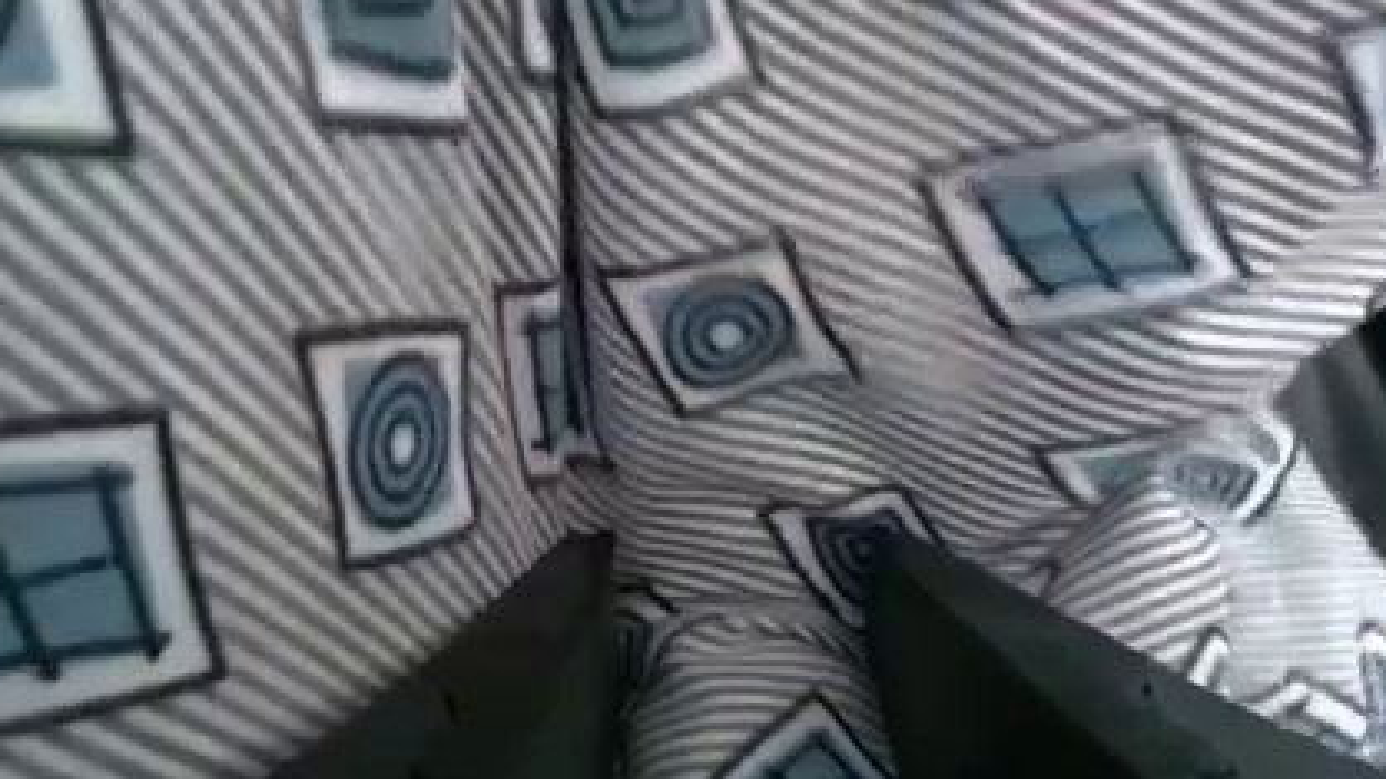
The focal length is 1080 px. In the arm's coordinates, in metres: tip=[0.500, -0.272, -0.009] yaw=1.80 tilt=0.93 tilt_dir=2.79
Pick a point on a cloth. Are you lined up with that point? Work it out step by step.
Cloth: at (741, 720)
Going straight down, the gripper lands at: (744, 569)
Offset right in the image ≈ -0.008 m
Offset up in the image ≈ -0.017 m
Image right, in the arm's axes = (cos(yaw), sin(yaw)) = (cos(1.80), sin(1.80)) = (-0.227, 0.974)
Image up, in the arm's axes = (-sin(yaw), cos(yaw)) = (-0.974, -0.227)
Move = offset right × image right + offset up × image up = -0.008 × (-0.227, 0.974) + (-0.017) × (-0.974, -0.227) = (0.018, -0.004) m
Target = tip + move = (0.500, -0.272) + (0.018, -0.004) = (0.518, -0.276) m
Length of the move = √(0.018² + (-0.004)²) = 0.018 m
Lined up (within 0.02 m)? 0.018 < 0.02, so yes
